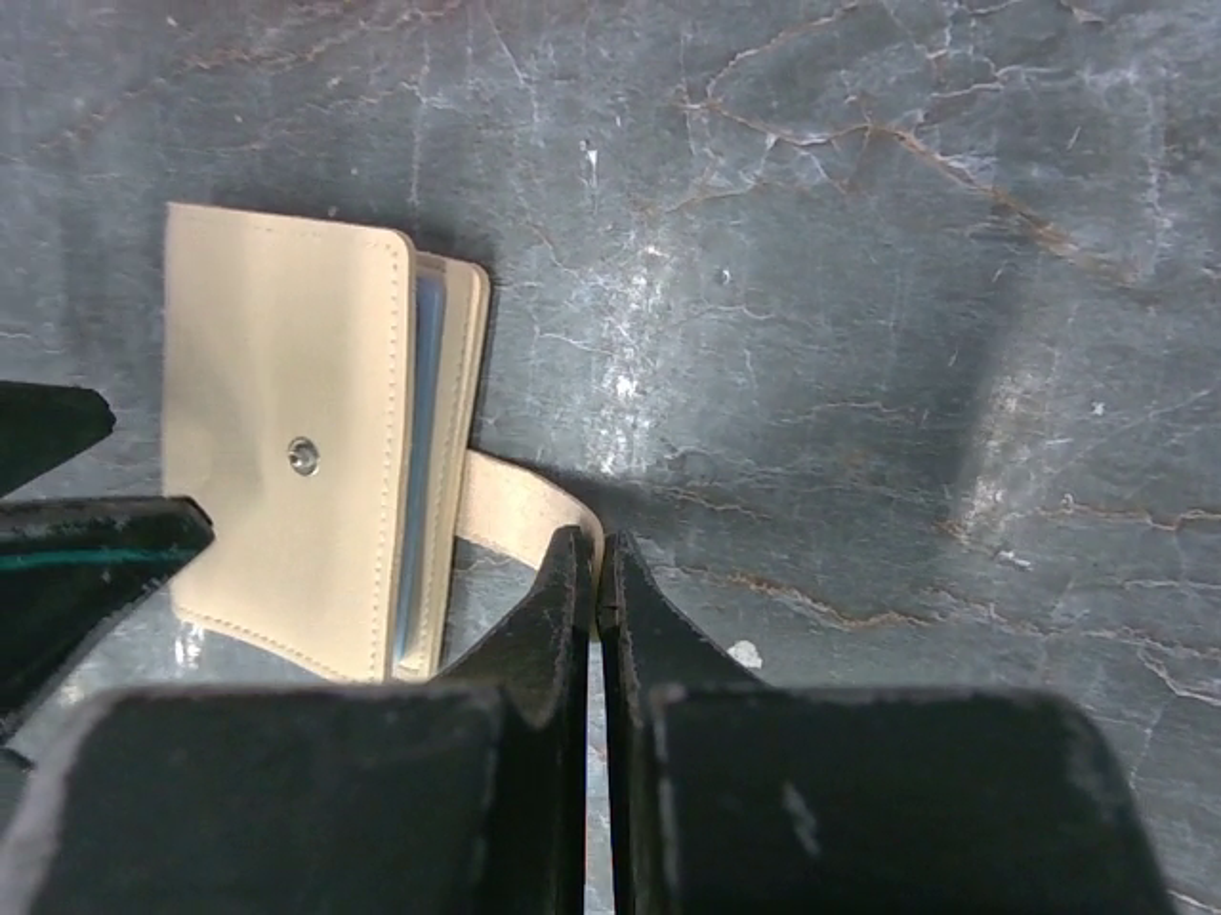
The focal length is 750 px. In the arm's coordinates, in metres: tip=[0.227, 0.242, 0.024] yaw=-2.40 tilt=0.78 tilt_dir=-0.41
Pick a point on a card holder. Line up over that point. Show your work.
Card holder: pixel (298, 366)
Going straight down, the gripper lands at: (620, 531)
Offset right in the picture ≈ -0.066 m
Offset up in the picture ≈ 0.036 m
Picture right, in the arm's axes = (cos(yaw), sin(yaw)) = (cos(-2.40), sin(-2.40)) = (-0.737, -0.675)
Picture up, in the arm's axes = (-sin(yaw), cos(yaw)) = (0.675, -0.737)
Move = offset right × picture right + offset up × picture up = -0.066 × (-0.737, -0.675) + 0.036 × (0.675, -0.737) = (0.073, 0.018) m
New position = tip + move = (0.227, 0.242) + (0.073, 0.018) = (0.300, 0.260) m
Distance to move = √(0.073² + 0.018²) = 0.075 m
Already lined up (within 0.02 m)? 0.075 ≥ 0.02, so no
